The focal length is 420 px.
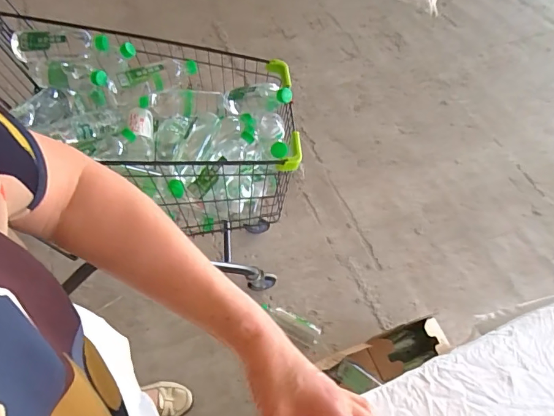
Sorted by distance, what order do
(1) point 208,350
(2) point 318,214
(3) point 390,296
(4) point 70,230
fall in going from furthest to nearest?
(2) point 318,214
(3) point 390,296
(1) point 208,350
(4) point 70,230

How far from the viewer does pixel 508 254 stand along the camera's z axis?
163.6cm

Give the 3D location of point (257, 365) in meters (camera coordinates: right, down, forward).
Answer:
(-0.018, 0.131, 0.359)

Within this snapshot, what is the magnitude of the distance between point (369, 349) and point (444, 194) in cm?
83.3

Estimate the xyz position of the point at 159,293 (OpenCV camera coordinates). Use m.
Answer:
(-0.106, 0.075, 0.374)

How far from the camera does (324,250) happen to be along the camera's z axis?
1.57 metres

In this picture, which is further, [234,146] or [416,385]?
[234,146]

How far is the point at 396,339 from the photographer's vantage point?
1.29 metres

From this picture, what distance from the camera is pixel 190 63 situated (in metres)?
0.97

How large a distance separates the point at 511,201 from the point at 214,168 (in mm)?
1412

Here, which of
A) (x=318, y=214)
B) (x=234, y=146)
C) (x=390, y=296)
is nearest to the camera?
(x=234, y=146)

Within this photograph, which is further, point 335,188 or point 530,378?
point 335,188

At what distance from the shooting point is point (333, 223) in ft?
5.41

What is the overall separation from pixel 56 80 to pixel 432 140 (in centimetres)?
152.1

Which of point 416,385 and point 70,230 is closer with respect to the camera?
point 70,230

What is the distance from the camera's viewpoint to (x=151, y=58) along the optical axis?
978mm

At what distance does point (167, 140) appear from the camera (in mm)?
945

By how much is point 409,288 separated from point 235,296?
50.15 inches

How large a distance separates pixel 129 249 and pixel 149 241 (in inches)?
0.75

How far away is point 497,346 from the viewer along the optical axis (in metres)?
0.69

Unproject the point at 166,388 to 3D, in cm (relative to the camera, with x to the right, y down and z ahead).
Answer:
(-31.7, 51.0, 120.9)

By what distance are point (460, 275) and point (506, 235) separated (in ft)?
0.94

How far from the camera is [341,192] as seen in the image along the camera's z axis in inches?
67.51
